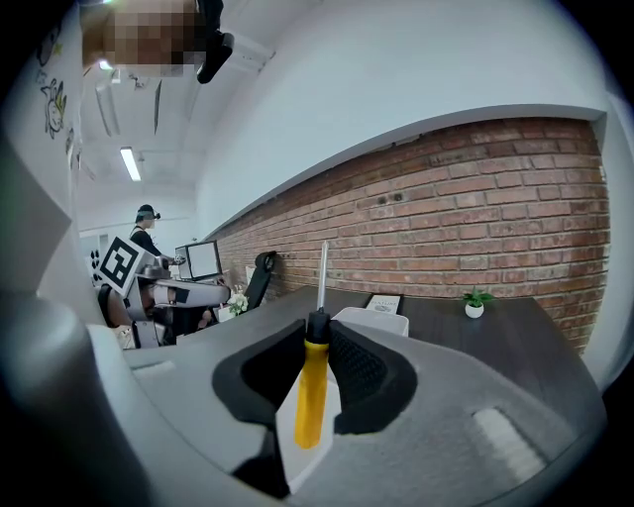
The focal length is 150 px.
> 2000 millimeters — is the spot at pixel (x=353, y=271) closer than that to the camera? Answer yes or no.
yes
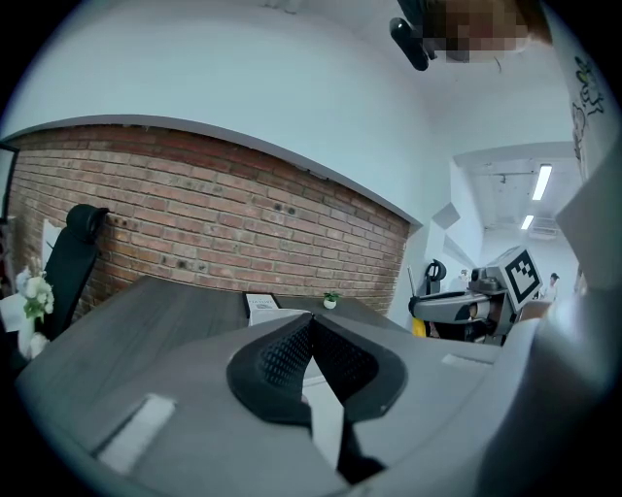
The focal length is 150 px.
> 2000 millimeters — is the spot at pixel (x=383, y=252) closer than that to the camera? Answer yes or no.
yes
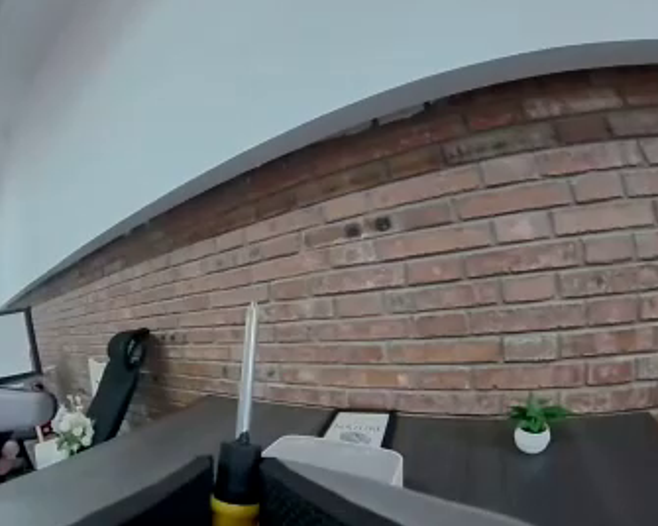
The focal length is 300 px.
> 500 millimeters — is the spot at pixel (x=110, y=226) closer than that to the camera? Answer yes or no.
no
